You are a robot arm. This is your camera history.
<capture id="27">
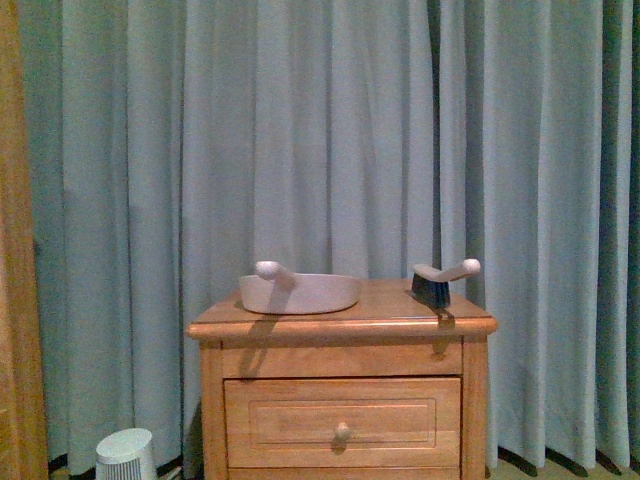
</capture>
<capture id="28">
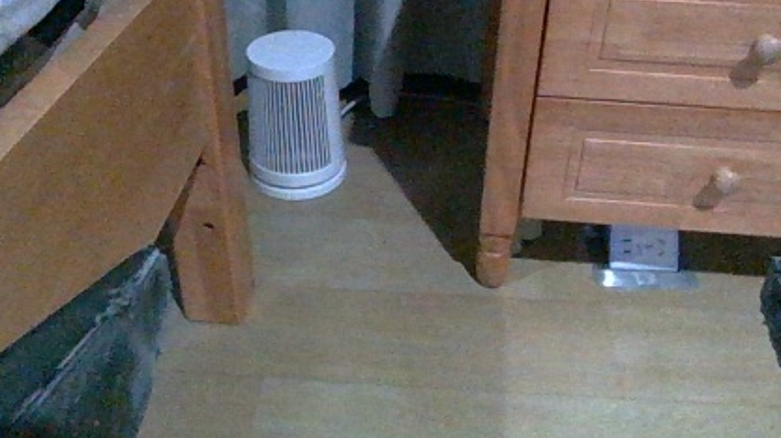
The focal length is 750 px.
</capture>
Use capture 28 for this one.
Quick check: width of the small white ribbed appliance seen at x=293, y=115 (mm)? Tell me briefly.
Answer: The true width of the small white ribbed appliance seen at x=293, y=115 is 118 millimeters.
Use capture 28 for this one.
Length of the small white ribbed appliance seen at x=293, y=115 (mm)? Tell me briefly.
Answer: Taking its longest dimension, the small white ribbed appliance seen at x=293, y=115 measures about 219 millimeters.
